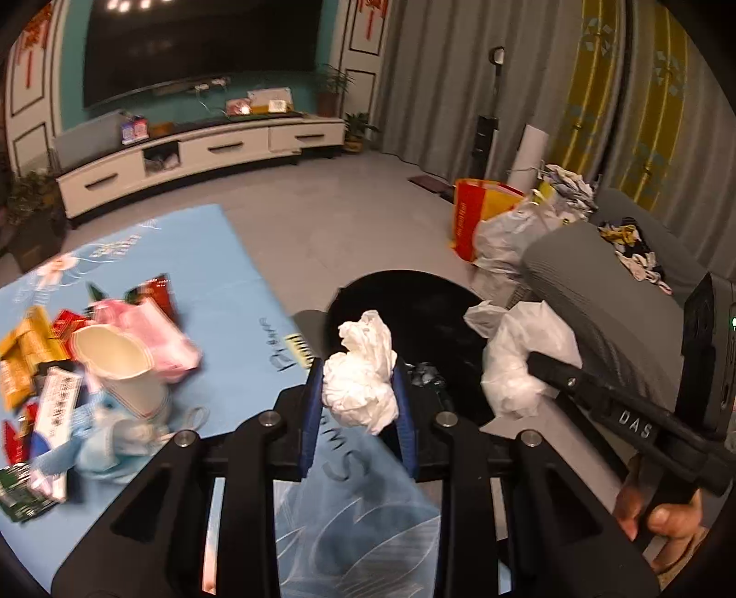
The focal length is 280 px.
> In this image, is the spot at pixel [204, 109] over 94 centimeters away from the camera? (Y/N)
Y
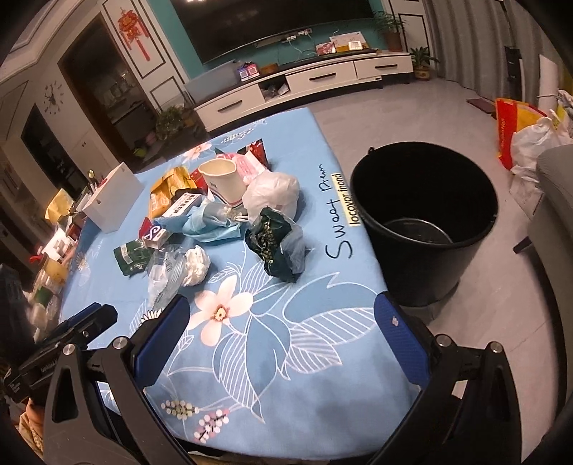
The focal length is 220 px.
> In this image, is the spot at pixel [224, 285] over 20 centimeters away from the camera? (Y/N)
Y
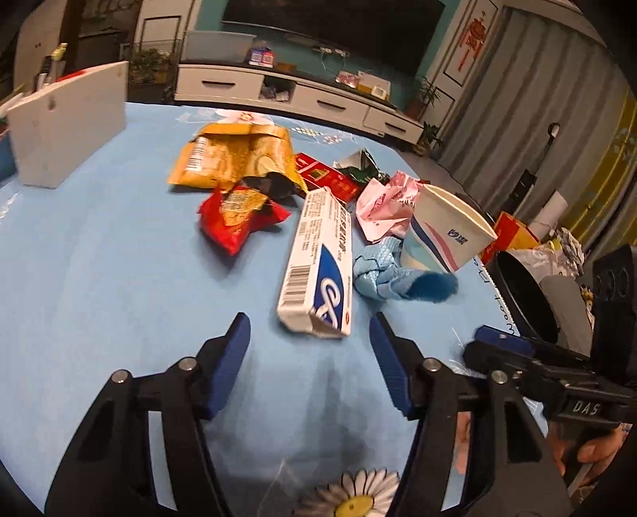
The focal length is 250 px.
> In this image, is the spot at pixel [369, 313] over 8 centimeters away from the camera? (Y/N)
Y
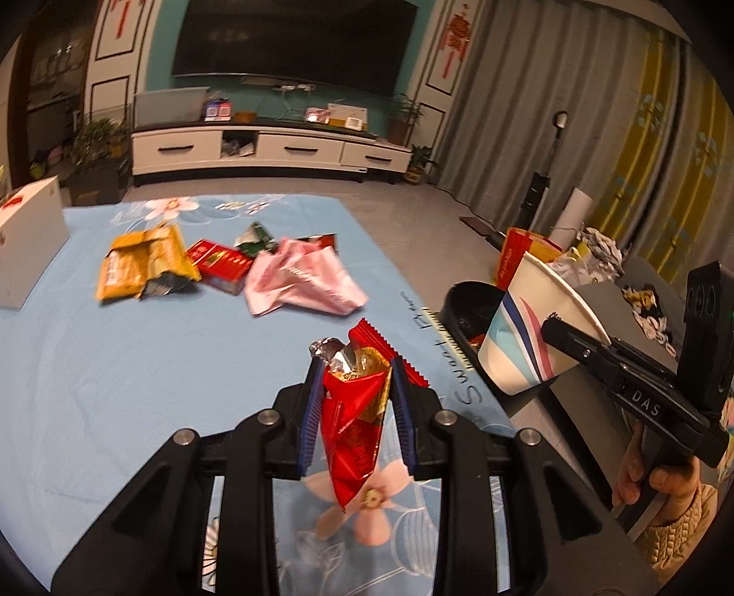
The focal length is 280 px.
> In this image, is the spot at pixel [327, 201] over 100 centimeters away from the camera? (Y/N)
N
